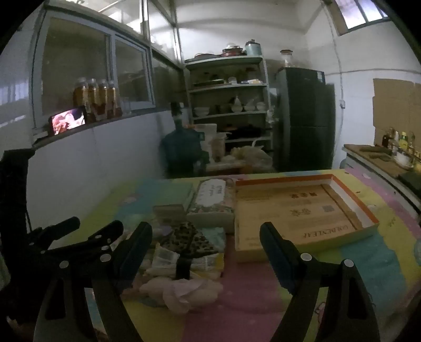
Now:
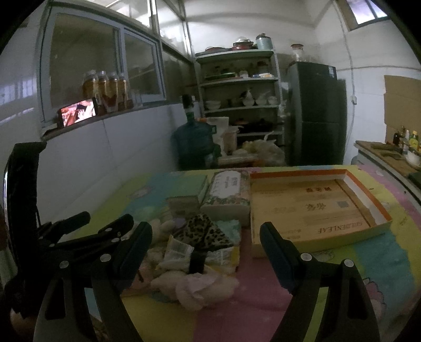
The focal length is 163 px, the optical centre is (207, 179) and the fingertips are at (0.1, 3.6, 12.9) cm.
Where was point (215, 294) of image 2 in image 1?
[200, 298]
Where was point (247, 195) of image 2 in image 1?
[232, 202]
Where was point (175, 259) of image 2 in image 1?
[162, 266]
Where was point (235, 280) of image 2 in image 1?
[220, 285]
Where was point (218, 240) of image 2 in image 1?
[202, 247]
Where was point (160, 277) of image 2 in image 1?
[148, 283]
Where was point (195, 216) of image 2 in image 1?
[181, 224]
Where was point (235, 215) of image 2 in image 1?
[220, 222]
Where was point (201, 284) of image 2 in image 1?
[187, 289]
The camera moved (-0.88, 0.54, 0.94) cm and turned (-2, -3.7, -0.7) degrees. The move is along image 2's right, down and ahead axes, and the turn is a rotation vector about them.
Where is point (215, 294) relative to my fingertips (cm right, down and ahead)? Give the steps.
Match in image 1: (200, 298)
Lens distortion: too large to triangulate
Estimated depth ≈ 14.9 cm
Right of the camera ≈ 0.9 cm
Down from the camera ≈ 12.9 cm
Offset = (right, down, depth) − fingertips = (0.9, 12.9, 14.9) − (0.1, 3.6, 12.9) = (0.8, 9.3, 2.0) cm
Between the fingers? no
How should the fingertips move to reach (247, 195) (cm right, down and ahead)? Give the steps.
Match in image 1: (232, 202)
Lens distortion: small
Corrected for the turn = (232, 202) rotated by (2, 3.7, 0.7) degrees = (243, 197)
Parallax in x = 243 − 247 = -4 px, too small to triangulate
Estimated depth ≈ 28.7 cm
Right of the camera ≈ 7.4 cm
Down from the camera ≈ 2.8 cm
Offset = (right, down, depth) − fingertips = (7.4, 2.8, 28.7) − (0.1, 3.6, 12.9) = (7.3, -0.8, 15.8) cm
Between the fingers? no
